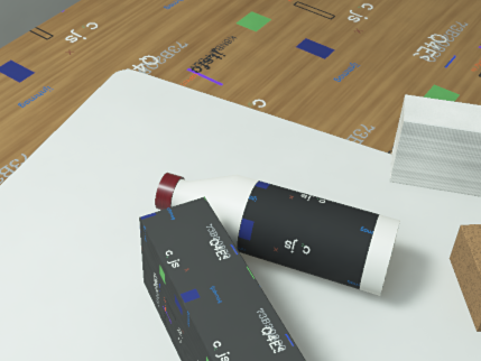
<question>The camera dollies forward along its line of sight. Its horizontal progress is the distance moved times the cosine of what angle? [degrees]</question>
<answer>Approx. 45°.</answer>
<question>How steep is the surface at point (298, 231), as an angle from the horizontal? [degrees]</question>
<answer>Approx. 42°.</answer>
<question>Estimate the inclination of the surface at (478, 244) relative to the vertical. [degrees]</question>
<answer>Approx. 90°.</answer>
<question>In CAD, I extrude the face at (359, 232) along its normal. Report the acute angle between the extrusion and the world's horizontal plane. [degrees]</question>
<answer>Approx. 71°.</answer>
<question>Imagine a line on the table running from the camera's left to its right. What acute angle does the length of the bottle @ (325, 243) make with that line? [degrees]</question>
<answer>Approx. 20°.</answer>
